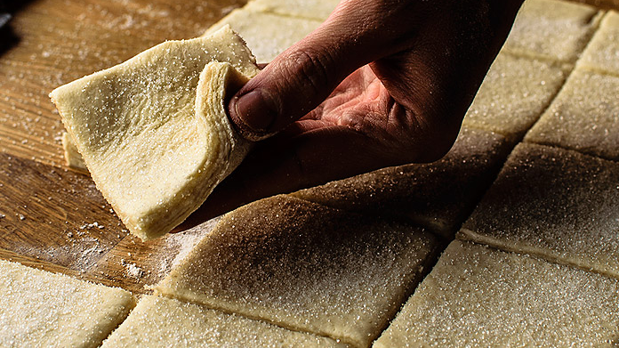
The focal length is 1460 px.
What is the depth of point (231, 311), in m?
0.501
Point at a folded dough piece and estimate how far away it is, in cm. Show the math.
Pixel: (159, 127)
Edge pixels: (110, 204), (228, 27)
Apparent size = sqrt((228 - 110)**2 + (204 - 27)**2) = 213 px
Real size ~ 7.6 cm
Distance from the camera = focal length * real size / apparent size = 1460 * 7.6 / 213 = 52.1 cm
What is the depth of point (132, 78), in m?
0.536
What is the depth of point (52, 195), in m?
0.565
